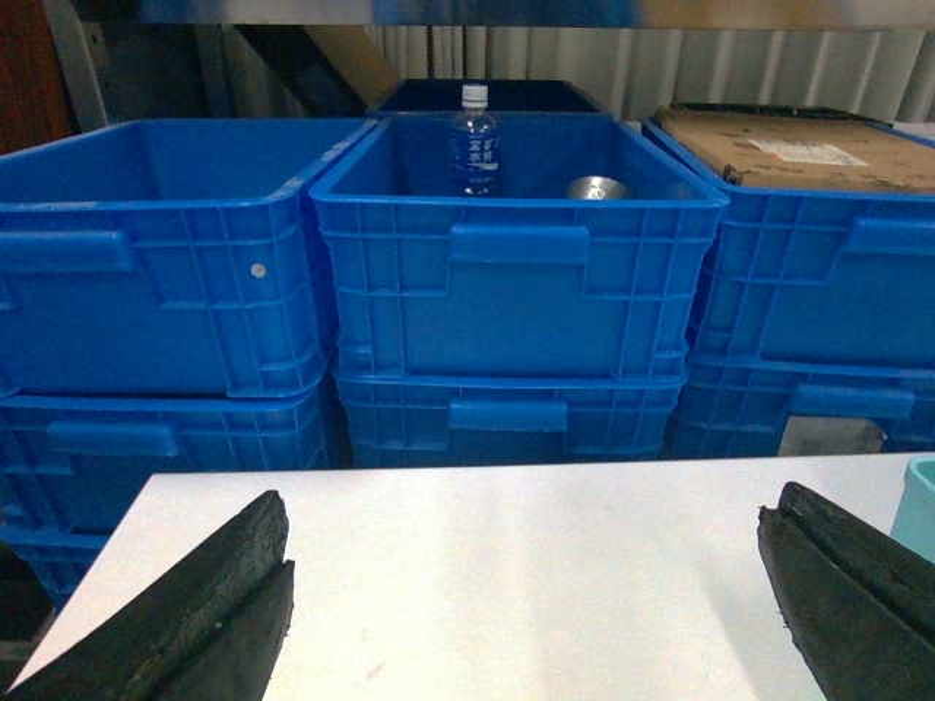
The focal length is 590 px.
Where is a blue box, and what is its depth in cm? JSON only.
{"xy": [523, 284], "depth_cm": 46.3}
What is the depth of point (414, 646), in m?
0.350
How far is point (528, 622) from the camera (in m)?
0.365
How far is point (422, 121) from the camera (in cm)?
76.8
